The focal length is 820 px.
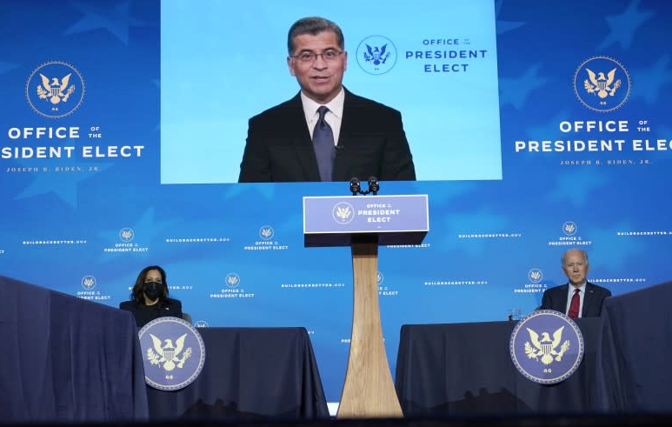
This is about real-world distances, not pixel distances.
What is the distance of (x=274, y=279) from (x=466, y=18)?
8.80 feet

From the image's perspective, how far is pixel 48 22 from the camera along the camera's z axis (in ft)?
22.5

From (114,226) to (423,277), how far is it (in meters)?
2.54

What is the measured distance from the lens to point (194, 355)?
13.4ft

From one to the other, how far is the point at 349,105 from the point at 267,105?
68 cm

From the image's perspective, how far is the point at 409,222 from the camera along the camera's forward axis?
151 inches

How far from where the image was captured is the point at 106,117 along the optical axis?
22.2ft

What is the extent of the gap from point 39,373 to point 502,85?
207 inches

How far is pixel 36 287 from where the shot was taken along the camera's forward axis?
2.36m

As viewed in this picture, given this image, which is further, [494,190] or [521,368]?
[494,190]

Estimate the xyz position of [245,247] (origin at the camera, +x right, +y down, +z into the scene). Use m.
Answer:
(-0.73, 0.27, 6.66)

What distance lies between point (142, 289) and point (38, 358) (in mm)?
3276

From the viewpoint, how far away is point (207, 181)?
6671 millimetres

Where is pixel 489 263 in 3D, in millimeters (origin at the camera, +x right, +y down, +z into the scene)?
(1252, 403, 6719)

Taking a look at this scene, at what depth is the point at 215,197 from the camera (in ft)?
21.9

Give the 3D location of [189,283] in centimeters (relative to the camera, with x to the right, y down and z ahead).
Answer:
(-117, 57, 660)

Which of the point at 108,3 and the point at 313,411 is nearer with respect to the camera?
the point at 313,411

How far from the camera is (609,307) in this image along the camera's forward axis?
124 inches

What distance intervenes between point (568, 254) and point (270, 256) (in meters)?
2.36

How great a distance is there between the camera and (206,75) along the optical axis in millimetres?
6781
